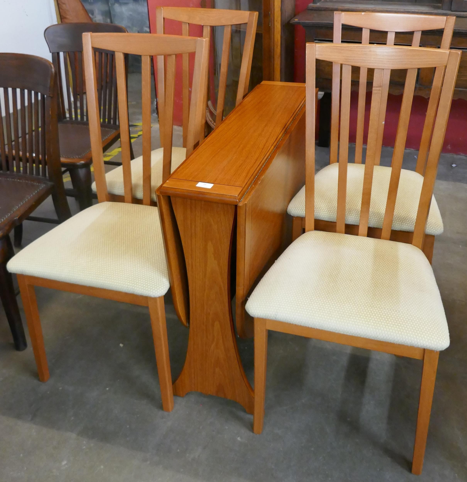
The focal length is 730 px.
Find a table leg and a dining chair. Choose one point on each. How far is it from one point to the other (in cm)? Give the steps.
Table leg: at (210, 302), depth ≈ 204.6 cm
Dining chair: at (361, 263), depth ≈ 203.2 cm
Gap in the image plane ≈ 43.3 cm
Depth gap = 204.6 - 203.2 = 1.4 cm
Distance = √(gap in the image plane² + depth gap²) = √(43.3² + 1.4²) = 43.3 cm
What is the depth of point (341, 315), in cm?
186.4
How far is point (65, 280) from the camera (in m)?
2.06
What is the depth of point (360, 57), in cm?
201.9
